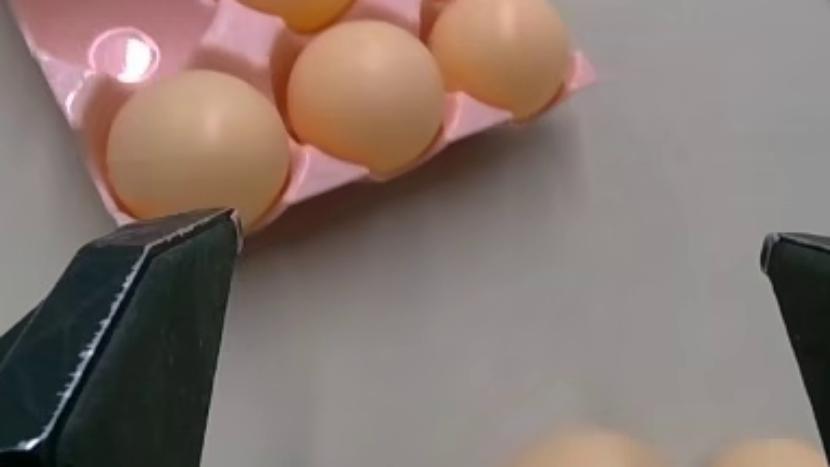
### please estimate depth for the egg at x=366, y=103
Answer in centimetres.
Approximately 20.5 centimetres

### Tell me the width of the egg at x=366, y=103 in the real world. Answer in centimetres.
Approximately 3.9 centimetres

